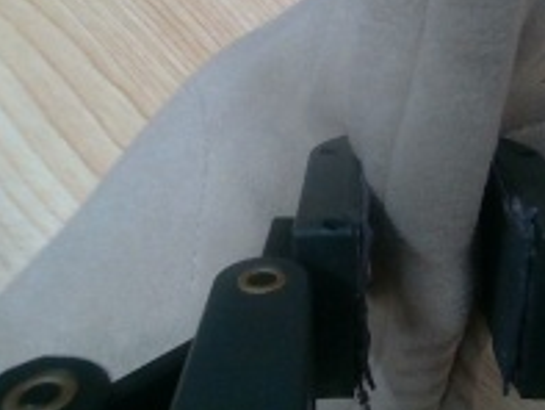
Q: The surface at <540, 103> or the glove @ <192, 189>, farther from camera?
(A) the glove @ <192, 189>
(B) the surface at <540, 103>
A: (A)
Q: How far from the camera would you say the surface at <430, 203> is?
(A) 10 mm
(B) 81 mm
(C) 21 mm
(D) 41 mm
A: (B)
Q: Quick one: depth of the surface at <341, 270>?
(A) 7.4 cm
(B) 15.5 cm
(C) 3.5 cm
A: (A)
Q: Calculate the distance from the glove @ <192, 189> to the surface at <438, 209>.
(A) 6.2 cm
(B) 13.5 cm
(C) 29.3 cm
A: (A)
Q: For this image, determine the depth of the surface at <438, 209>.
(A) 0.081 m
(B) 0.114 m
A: (A)
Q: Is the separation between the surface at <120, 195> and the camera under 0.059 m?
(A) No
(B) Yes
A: (A)
